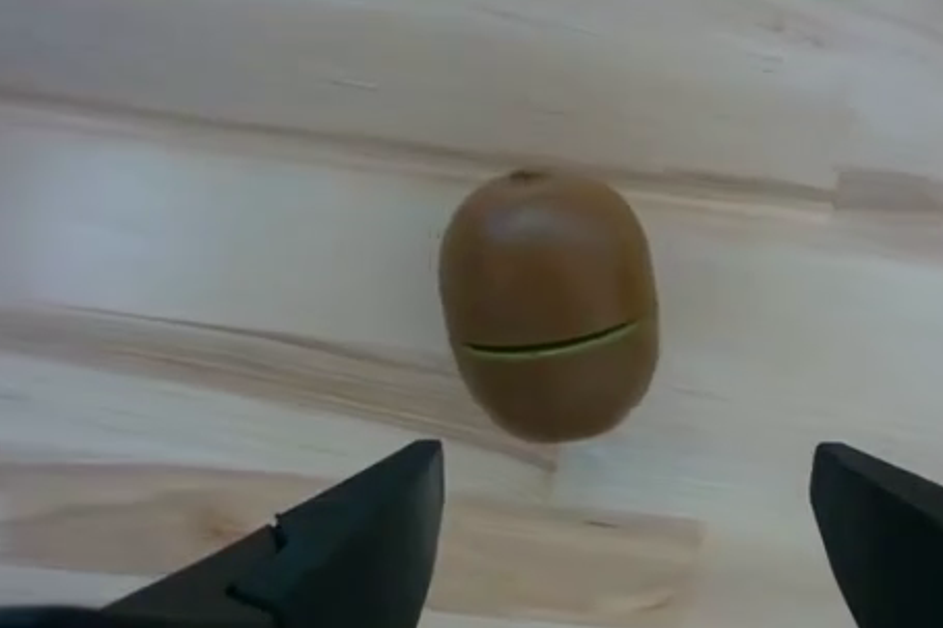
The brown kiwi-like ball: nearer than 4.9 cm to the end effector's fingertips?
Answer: No.
